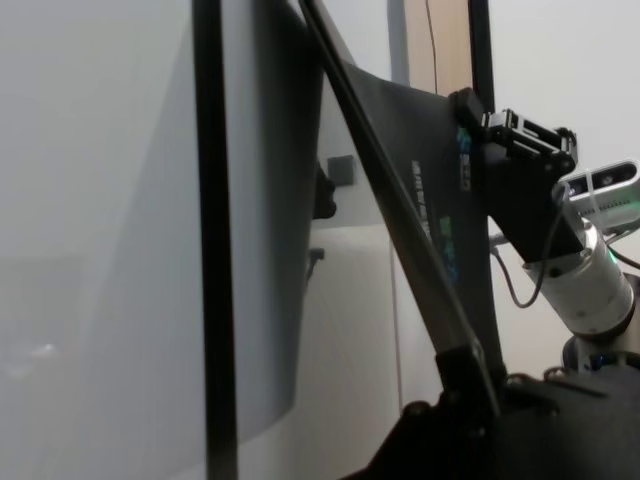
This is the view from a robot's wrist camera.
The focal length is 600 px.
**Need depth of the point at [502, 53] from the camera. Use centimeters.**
177.1

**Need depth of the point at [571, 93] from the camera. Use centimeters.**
168.4

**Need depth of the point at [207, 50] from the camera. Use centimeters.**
14.7

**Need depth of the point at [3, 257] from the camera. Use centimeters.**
8.8

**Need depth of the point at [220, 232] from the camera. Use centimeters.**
15.1

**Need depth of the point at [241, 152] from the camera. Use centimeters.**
16.4

